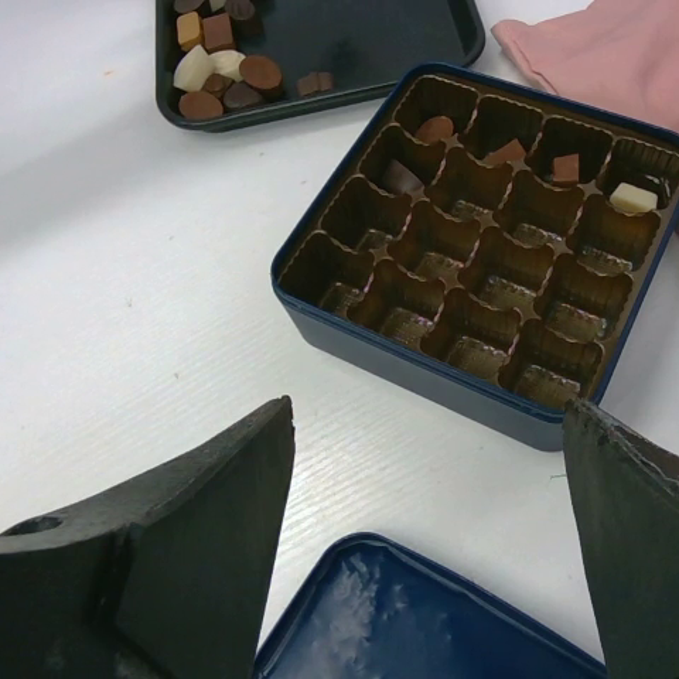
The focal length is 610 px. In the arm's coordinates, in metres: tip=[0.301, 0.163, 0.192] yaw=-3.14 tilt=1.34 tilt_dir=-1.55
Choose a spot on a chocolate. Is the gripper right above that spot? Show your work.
Chocolate: at (200, 106)
Going straight down, the gripper lands at: (452, 530)
Gap right in the image ≈ -0.175 m
Gap up in the image ≈ 0.289 m
Image right, in the arm's axes = (cos(yaw), sin(yaw)) = (cos(-3.14), sin(-3.14)) = (-1.000, -0.002)
Image up, in the arm's axes = (-sin(yaw), cos(yaw)) = (0.002, -1.000)
Move = gap right × image right + gap up × image up = -0.175 × (-1.000, -0.002) + 0.289 × (0.002, -1.000) = (0.176, -0.289) m
Goal = tip + move = (0.301, 0.163) + (0.176, -0.289) = (0.477, -0.126) m
Distance to move = √(0.176² + (-0.289)²) = 0.338 m
Lined up (within 0.02 m)? 0.338 ≥ 0.02, so no
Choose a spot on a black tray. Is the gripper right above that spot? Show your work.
Black tray: at (367, 38)
Going straight down, the gripper lands at: (452, 530)
Gap right in the image ≈ -0.060 m
Gap up in the image ≈ 0.367 m
Image right, in the arm's axes = (cos(yaw), sin(yaw)) = (cos(-3.14), sin(-3.14)) = (-1.000, -0.002)
Image up, in the arm's axes = (-sin(yaw), cos(yaw)) = (0.002, -1.000)
Move = gap right × image right + gap up × image up = -0.060 × (-1.000, -0.002) + 0.367 × (0.002, -1.000) = (0.061, -0.367) m
Goal = tip + move = (0.301, 0.163) + (0.061, -0.367) = (0.362, -0.204) m
Distance to move = √(0.061² + (-0.367)²) = 0.372 m
Lined up (within 0.02 m)? 0.372 ≥ 0.02, so no
